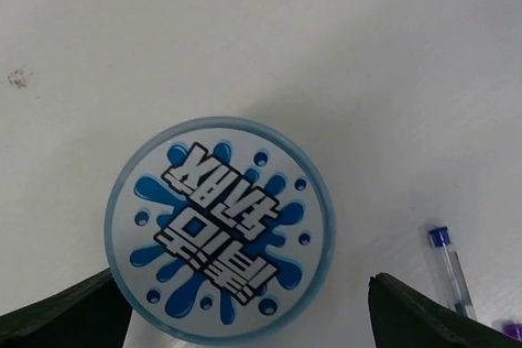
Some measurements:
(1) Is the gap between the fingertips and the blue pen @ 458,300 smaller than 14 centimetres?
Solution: yes
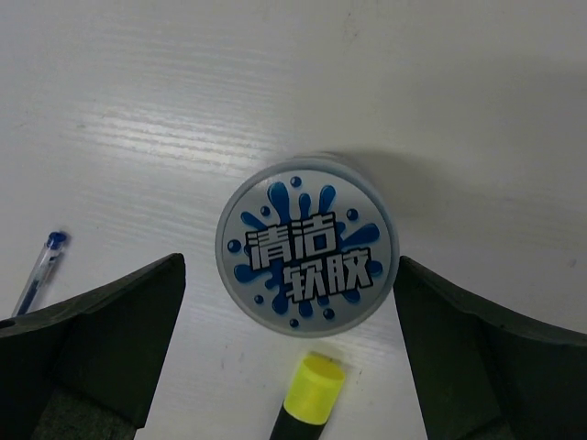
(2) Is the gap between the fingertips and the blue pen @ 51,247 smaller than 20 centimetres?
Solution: yes
